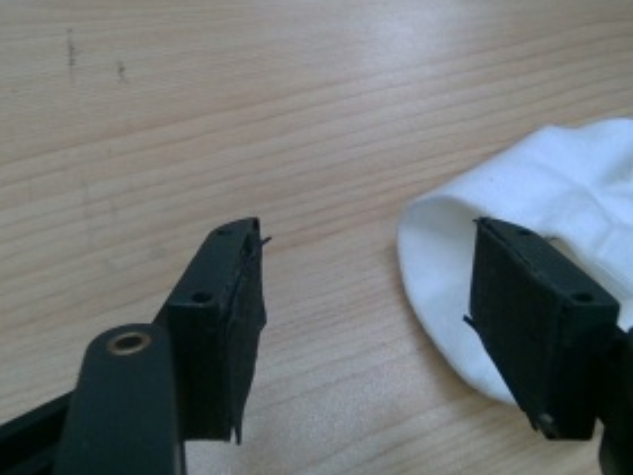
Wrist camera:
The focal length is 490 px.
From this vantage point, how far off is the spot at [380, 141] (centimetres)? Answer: Around 20.3 cm.
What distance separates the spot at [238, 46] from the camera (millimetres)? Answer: Close to 234 mm.
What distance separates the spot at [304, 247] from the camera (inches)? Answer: The spot at [304, 247] sits about 6.8 in away.
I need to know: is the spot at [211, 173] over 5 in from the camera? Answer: Yes
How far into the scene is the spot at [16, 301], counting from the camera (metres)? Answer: Looks like 0.155 m.
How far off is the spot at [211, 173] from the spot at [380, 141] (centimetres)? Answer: 7.0 cm or so.
